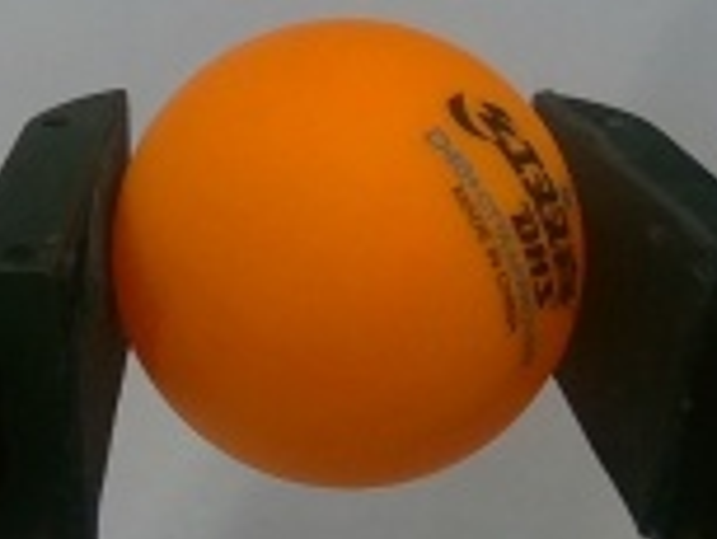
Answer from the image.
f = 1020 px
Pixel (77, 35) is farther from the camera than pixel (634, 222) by 13.5 centimeters.
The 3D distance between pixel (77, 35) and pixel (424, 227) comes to 16.4 centimeters.
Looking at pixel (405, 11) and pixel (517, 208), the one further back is pixel (405, 11).
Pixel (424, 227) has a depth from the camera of 8.2 centimeters.
